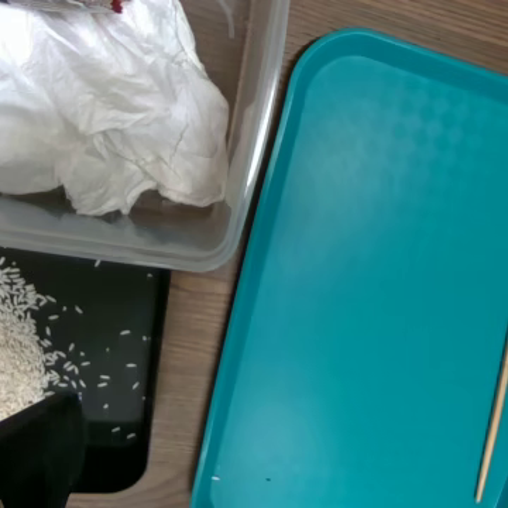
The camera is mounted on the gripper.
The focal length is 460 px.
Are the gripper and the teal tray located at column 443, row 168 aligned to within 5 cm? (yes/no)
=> no
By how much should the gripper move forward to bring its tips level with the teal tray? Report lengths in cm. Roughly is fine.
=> 27
